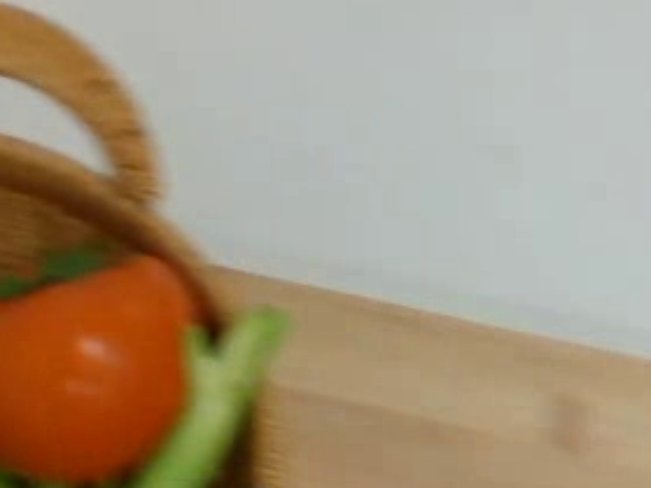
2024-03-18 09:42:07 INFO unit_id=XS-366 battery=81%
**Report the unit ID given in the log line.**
The unit ID is XS-366.

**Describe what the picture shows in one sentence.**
A slightly blurry view shows part of a woven basket with a handle, holding a shiny orange-red tomato and a green stalk, on a wooden surface against a pale wall.

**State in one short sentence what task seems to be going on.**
The camera seems to be near a basket of produce, perhaps to pick something up or put something in, but the exact task isn't clear.

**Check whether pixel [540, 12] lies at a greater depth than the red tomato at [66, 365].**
Yes.

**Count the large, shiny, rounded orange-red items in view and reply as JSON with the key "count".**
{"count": 1}

